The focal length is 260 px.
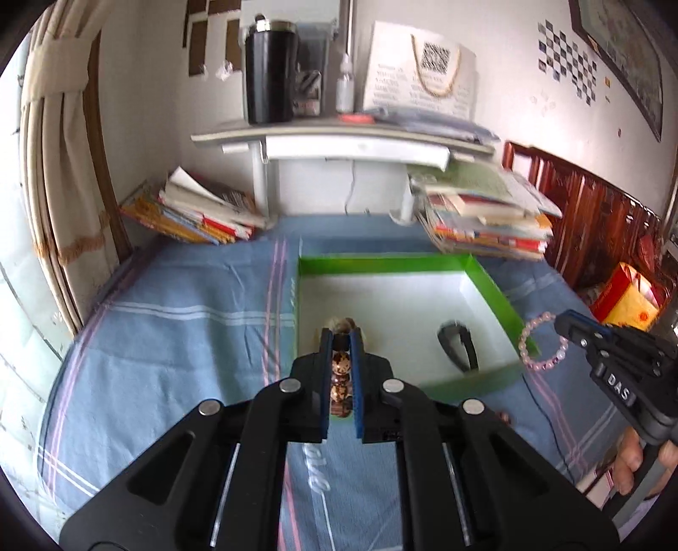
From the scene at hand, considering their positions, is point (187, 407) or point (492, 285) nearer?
point (187, 407)

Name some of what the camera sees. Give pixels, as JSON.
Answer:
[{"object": "brown bead bracelet", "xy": [340, 381]}, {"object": "pink bracelet", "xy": [540, 343]}]

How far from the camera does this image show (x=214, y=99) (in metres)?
0.443

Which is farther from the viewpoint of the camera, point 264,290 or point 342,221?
point 342,221

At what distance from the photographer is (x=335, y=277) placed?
37.6 centimetres

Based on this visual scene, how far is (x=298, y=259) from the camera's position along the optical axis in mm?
348

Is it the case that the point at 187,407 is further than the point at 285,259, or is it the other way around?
the point at 285,259

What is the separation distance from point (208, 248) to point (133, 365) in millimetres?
280

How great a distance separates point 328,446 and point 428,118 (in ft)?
1.479

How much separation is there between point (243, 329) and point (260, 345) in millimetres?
37

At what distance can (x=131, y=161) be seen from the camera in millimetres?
412

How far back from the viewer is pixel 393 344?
1.074 feet

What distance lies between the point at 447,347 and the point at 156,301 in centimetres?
45.2

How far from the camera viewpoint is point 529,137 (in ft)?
1.873

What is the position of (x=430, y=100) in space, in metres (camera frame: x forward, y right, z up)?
(0.406, 0.179, 0.328)

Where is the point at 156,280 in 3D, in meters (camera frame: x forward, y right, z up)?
(0.398, -0.337, -0.021)

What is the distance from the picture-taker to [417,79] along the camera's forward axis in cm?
37.8

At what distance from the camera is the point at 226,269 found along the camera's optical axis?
0.436m
